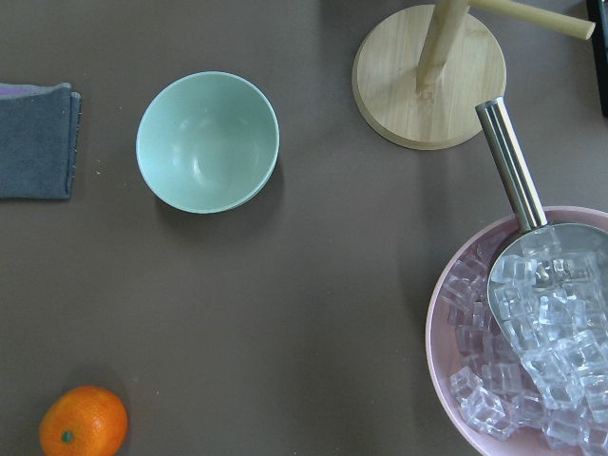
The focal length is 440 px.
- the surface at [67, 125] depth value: 47.0 centimetres.
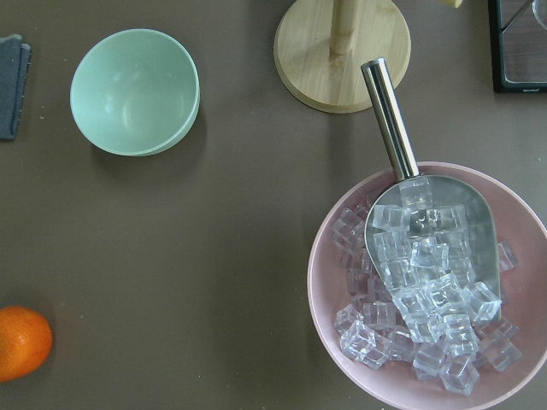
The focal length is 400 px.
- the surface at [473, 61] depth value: 43.4 centimetres.
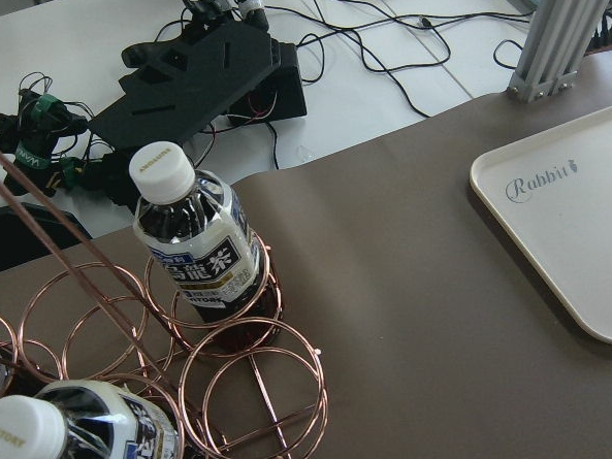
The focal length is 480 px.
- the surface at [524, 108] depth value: 54.6 centimetres.
